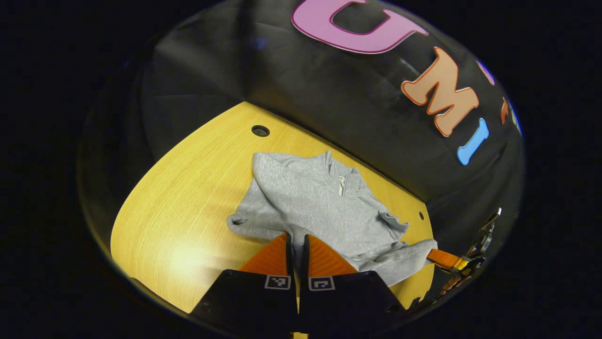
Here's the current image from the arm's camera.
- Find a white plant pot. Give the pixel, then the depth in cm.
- No white plant pot visible
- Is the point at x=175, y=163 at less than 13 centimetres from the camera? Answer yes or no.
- No
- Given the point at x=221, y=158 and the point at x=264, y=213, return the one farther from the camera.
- The point at x=221, y=158
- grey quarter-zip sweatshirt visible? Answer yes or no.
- Yes
